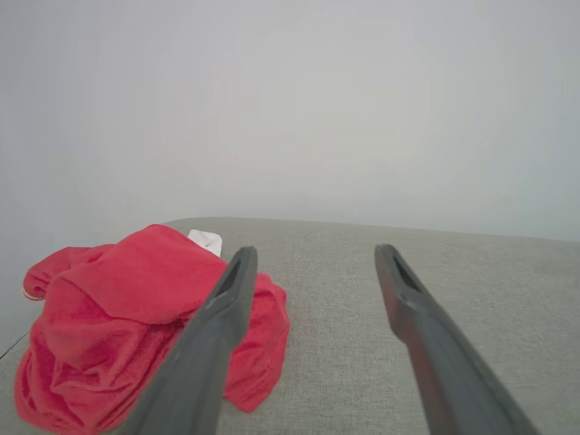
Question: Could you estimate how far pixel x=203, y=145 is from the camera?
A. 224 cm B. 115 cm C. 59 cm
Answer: C

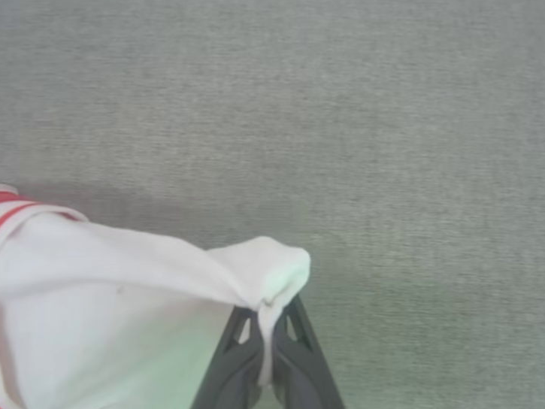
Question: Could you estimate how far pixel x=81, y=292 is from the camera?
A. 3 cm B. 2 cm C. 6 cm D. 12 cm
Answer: D

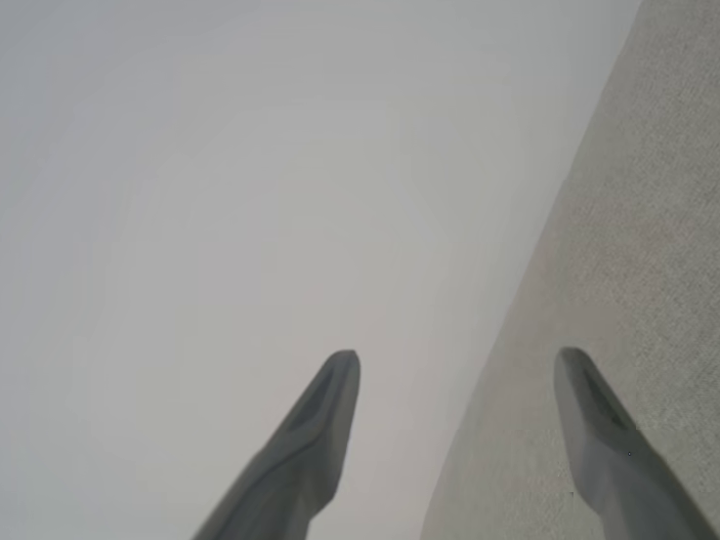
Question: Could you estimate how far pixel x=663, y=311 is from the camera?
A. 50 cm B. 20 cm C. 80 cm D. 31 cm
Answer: B

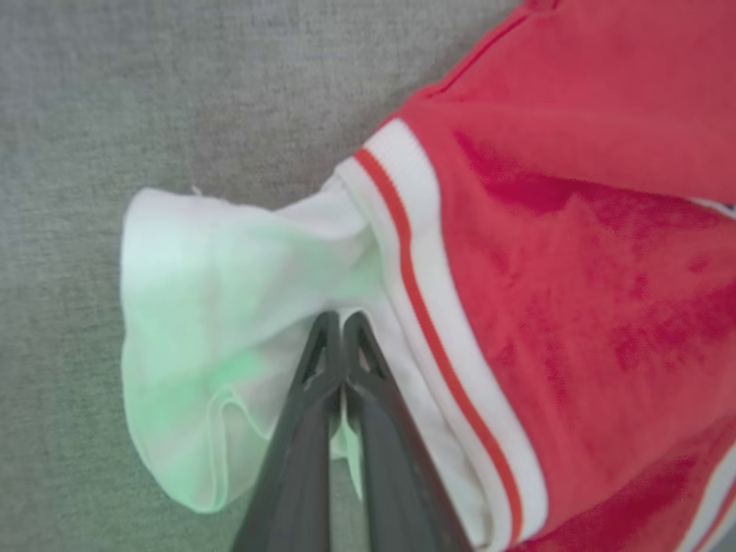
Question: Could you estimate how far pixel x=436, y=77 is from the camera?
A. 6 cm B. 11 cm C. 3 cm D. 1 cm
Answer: B

